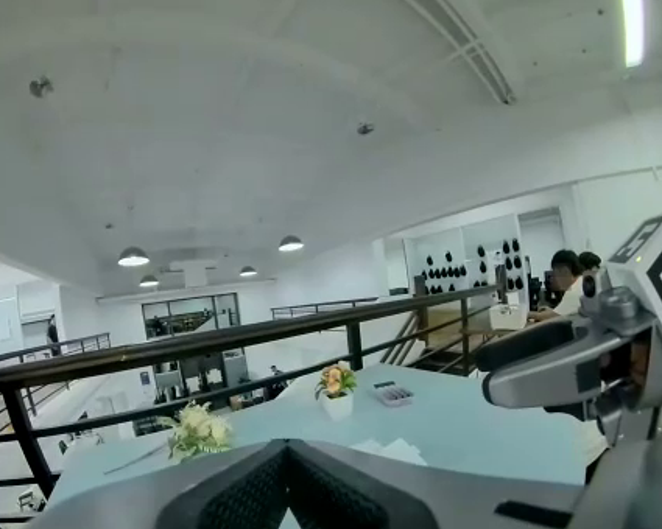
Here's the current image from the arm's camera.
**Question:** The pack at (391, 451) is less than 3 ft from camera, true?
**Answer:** yes

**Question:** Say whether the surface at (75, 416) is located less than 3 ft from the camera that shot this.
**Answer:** no

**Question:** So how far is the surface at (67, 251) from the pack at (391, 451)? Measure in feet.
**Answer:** 17.7 ft

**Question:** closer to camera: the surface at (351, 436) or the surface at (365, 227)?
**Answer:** the surface at (351, 436)

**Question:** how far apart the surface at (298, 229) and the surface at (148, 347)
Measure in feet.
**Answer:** 17.4 ft

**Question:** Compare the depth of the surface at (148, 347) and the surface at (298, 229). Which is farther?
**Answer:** the surface at (298, 229)

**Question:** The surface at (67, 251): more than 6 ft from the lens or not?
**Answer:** yes

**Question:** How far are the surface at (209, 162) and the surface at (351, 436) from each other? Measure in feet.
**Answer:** 12.7 ft

